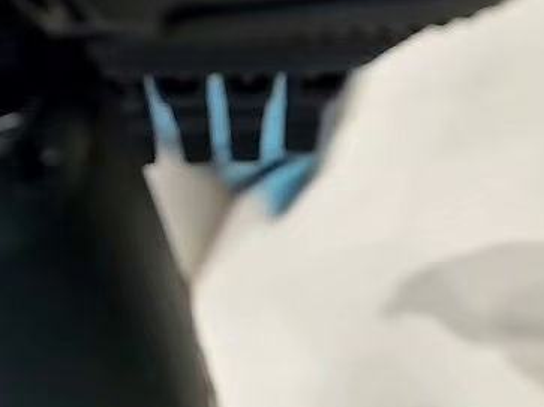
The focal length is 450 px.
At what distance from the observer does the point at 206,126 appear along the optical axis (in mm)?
121

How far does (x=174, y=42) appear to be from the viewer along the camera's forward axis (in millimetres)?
62

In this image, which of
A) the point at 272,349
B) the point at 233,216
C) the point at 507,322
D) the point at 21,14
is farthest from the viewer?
the point at 233,216

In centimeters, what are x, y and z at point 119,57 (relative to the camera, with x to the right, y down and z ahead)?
(-2.3, -2.2, 6.4)

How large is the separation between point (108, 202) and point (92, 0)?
2.9cm

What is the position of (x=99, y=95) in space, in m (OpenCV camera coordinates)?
(-0.026, -0.016, 0.065)

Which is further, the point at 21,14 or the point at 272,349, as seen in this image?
the point at 272,349

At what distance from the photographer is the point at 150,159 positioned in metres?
0.13

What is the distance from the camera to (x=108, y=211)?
6.6 centimetres

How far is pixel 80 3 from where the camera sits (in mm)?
52

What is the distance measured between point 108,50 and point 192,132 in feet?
0.20

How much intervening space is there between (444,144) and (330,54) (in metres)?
0.23

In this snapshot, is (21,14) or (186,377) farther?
(186,377)

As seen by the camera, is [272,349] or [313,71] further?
[272,349]

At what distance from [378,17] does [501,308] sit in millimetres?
173

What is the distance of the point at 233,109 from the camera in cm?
11.9

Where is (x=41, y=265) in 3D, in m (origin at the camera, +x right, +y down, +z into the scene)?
(-0.031, 0.008, 0.060)

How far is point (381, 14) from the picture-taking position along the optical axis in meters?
0.06

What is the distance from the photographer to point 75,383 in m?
0.07

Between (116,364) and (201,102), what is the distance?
6.2cm

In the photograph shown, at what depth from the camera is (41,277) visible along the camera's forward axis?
0.06 metres

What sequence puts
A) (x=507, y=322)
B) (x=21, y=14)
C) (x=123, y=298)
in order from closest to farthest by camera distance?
1. (x=21, y=14)
2. (x=123, y=298)
3. (x=507, y=322)
